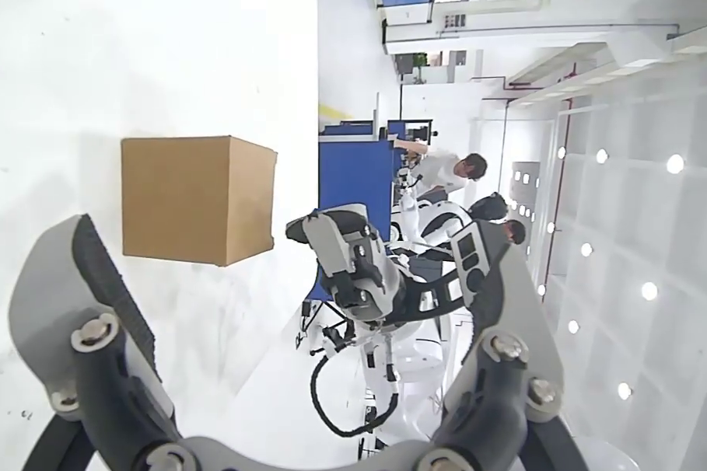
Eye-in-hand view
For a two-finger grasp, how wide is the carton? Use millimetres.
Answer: about 108 mm
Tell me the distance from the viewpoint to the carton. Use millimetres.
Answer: about 237 mm
